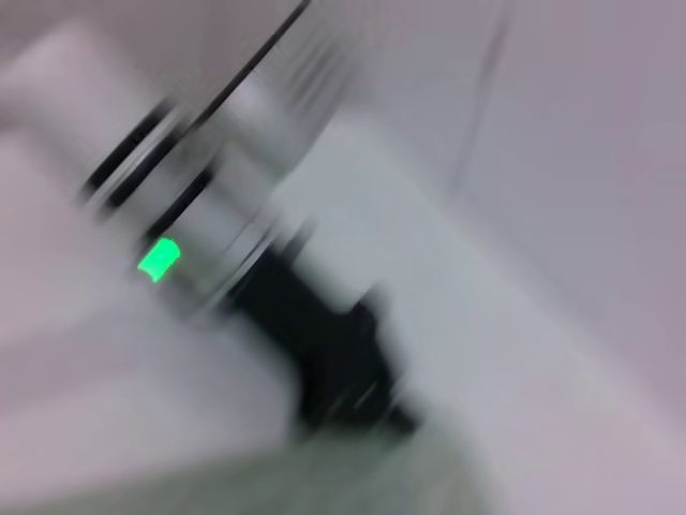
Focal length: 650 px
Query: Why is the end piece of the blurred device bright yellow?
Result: It isn't yellow; it's black.
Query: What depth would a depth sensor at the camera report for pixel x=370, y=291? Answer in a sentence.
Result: The estimated depth of pixel x=370, y=291 from the camera is 516 millimetres.
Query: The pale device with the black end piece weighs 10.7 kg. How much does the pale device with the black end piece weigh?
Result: 10.7 kg
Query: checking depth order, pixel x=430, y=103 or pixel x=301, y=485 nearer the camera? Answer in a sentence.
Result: Measured from the camera, the closer of pixel x=430, y=103 and pixel x=301, y=485 is pixel x=301, y=485.
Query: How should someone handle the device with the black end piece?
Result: Support it by its sturdy pale body and avoid pulling on the thin dark cable-like line.
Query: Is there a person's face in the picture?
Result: No, there isn't.
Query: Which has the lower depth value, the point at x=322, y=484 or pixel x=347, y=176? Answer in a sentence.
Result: Of the point at x=322, y=484 and pixel x=347, y=176, the camera is closer to the point at x=322, y=484.
